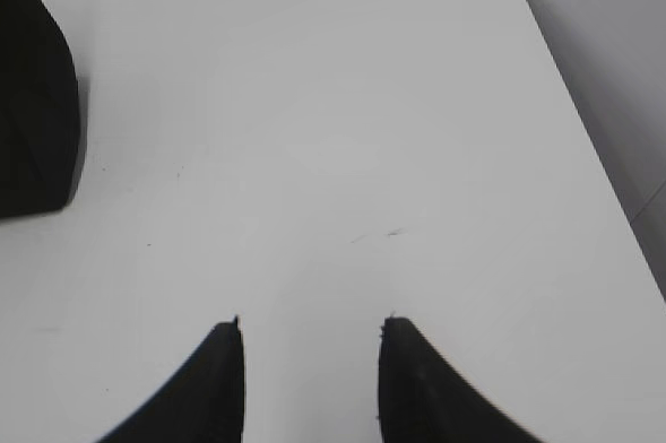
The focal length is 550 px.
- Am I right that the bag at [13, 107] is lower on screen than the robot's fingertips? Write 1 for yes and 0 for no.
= 0
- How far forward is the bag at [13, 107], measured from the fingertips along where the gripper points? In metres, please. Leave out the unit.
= 0.260
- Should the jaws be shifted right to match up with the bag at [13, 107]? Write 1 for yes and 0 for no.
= 0
